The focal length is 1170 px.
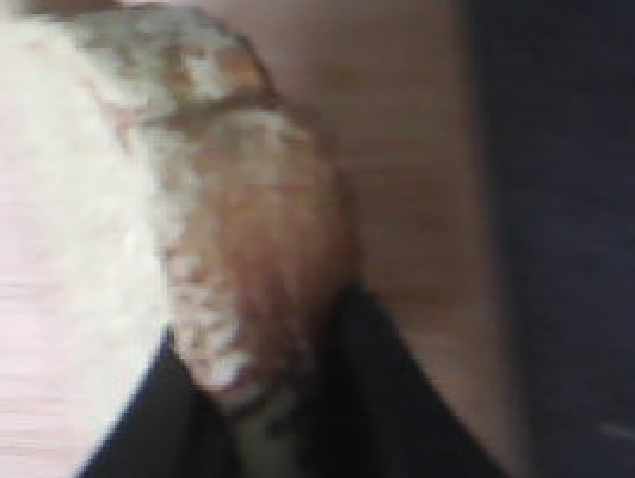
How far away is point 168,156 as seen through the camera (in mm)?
106

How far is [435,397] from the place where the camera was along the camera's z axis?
97 millimetres

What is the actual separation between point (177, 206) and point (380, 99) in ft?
0.416

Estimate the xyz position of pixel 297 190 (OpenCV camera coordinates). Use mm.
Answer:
(-2, -4, 106)

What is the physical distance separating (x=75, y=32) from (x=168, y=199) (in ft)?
0.080

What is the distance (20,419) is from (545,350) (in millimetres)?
125

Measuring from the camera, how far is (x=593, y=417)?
23.1cm

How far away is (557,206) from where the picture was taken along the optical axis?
0.230m

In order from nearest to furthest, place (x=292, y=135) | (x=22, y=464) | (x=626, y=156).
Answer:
1. (x=292, y=135)
2. (x=626, y=156)
3. (x=22, y=464)

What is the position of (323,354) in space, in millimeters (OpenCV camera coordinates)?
(0, 10, 107)

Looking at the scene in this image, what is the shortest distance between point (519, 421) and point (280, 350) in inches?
5.57

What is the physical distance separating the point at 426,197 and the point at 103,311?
0.066 meters

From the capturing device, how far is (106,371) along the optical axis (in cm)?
21.9

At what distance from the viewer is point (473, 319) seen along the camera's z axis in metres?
0.224

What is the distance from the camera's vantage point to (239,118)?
0.108 meters

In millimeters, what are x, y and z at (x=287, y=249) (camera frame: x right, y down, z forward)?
(-3, 1, 106)

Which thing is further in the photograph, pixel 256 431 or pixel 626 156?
pixel 626 156

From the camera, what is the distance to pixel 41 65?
0.122 m

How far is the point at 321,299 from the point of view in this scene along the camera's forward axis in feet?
0.352

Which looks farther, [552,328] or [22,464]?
[22,464]

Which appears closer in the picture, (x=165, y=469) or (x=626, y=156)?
(x=165, y=469)

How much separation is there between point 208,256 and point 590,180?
5.37 inches

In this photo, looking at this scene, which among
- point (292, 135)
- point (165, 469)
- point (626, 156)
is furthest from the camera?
point (626, 156)
